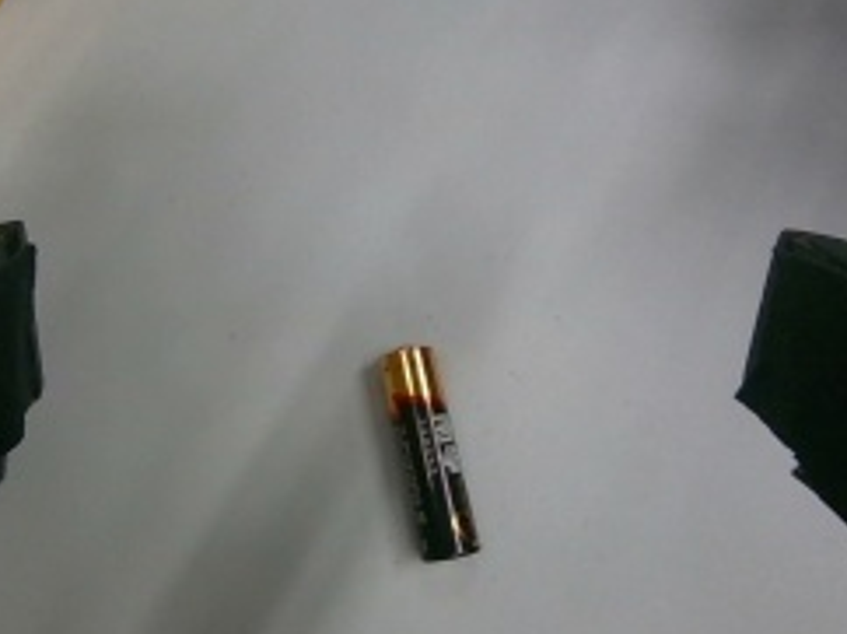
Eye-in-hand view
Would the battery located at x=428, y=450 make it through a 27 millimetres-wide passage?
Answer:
yes
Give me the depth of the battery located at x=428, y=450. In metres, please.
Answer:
0.174 metres
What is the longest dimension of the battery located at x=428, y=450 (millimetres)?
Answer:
48 millimetres
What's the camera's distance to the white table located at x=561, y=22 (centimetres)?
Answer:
24.0 centimetres
